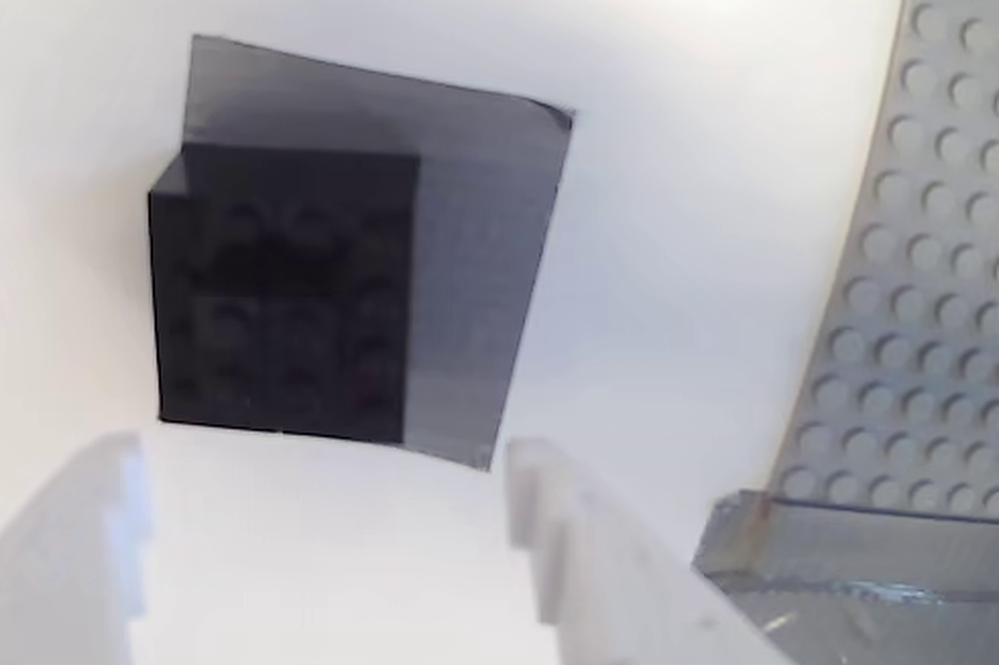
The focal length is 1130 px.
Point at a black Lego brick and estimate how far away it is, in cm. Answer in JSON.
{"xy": [277, 247], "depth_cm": 13.2}
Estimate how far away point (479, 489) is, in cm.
16.6
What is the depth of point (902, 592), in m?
0.170
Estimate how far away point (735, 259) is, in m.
0.150
